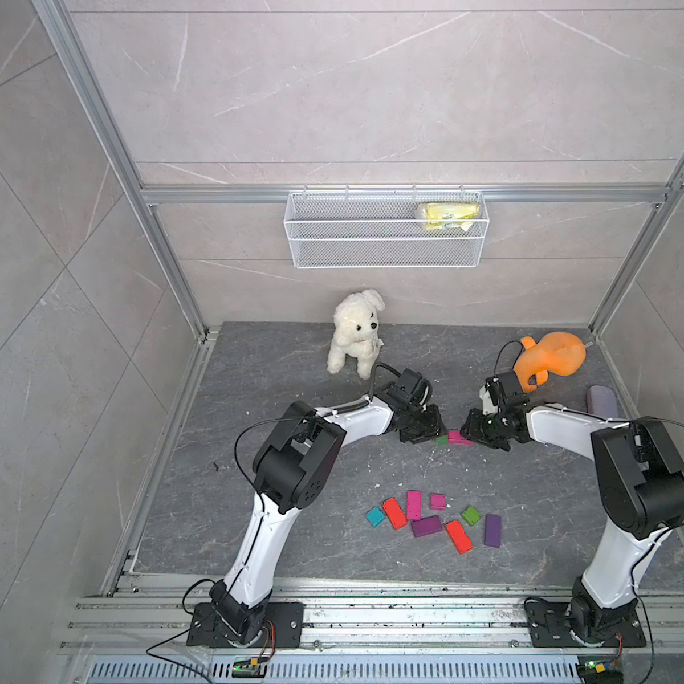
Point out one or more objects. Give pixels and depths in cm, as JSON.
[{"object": "red block", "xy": [398, 518], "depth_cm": 87.1}, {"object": "purple block", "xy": [492, 526], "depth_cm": 87.0}, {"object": "yellow packet in basket", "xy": [463, 216], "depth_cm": 86.1}, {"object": "upright magenta block", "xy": [413, 497], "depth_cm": 88.8}, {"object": "purple glasses case", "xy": [602, 401], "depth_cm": 103.5}, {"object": "white wire mesh basket", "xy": [414, 229], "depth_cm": 91.0}]
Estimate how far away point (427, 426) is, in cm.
90.6
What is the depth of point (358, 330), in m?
0.99
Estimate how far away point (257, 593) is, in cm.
63.8
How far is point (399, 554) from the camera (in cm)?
83.4
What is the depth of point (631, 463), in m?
0.51
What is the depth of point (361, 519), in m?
0.88
